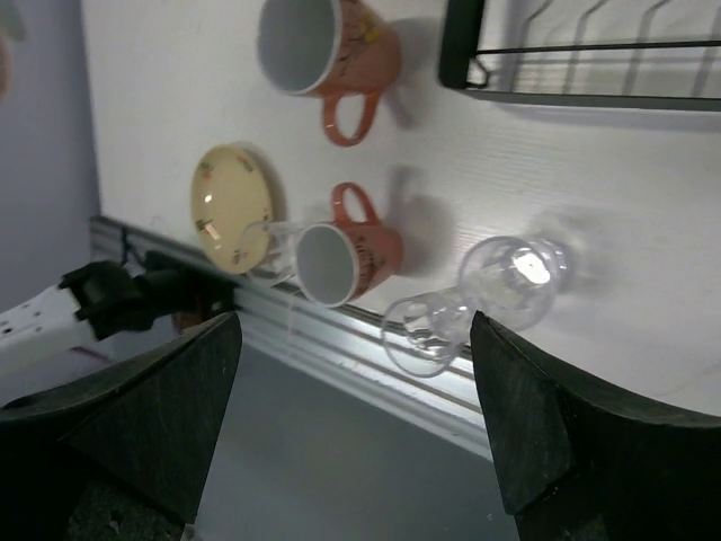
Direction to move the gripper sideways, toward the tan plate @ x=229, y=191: left.
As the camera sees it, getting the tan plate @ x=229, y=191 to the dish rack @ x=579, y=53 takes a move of 31 centimetres to the right, 5 centimetres up and 24 centimetres back.
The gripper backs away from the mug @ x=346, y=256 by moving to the right.
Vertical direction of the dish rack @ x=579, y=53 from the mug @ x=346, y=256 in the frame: up
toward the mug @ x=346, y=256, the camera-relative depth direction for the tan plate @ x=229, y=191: closer
